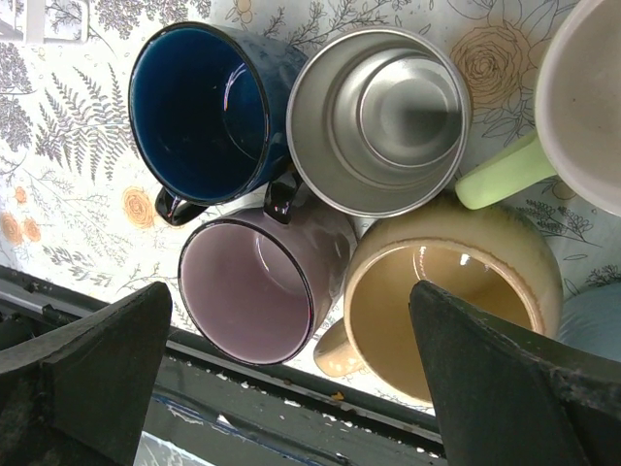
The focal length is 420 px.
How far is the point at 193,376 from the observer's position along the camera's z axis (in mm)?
407

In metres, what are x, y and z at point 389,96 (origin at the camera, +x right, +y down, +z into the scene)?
(0.046, -0.080, 0.248)

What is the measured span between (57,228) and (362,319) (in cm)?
36.6

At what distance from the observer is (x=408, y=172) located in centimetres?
24.4

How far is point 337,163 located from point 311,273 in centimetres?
5.8

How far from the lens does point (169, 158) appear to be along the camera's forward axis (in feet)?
0.79

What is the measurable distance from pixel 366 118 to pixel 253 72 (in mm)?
88

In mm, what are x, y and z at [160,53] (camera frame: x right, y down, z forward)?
(-78, -93, 214)

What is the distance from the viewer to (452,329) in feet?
0.36

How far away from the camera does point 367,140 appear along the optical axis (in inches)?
10.08

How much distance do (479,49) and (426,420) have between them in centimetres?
25.3

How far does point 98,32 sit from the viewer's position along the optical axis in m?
0.32

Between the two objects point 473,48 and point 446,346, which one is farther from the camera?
point 473,48

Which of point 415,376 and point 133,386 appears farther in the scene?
point 415,376

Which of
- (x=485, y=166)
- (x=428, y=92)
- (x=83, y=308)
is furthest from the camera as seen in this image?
(x=83, y=308)

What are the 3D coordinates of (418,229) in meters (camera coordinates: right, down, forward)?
(0.046, -0.001, 0.180)

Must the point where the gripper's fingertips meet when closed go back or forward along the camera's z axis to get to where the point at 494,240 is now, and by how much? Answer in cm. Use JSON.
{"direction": "forward", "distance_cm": 2.4}

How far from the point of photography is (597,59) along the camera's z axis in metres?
0.20

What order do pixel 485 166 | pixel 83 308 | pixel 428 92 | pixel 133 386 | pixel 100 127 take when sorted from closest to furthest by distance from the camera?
pixel 133 386, pixel 485 166, pixel 428 92, pixel 100 127, pixel 83 308

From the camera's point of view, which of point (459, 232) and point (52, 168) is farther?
point (52, 168)

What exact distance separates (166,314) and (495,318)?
0.10m

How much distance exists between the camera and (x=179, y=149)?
24.8 cm

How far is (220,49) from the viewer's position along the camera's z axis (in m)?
0.24

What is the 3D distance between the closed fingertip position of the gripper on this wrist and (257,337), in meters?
0.12

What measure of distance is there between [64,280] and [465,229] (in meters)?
0.44

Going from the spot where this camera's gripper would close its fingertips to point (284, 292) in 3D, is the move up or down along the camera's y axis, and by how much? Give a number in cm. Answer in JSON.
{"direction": "down", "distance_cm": 2.1}

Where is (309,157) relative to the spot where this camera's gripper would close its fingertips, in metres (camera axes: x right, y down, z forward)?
(0.007, -0.056, 0.052)
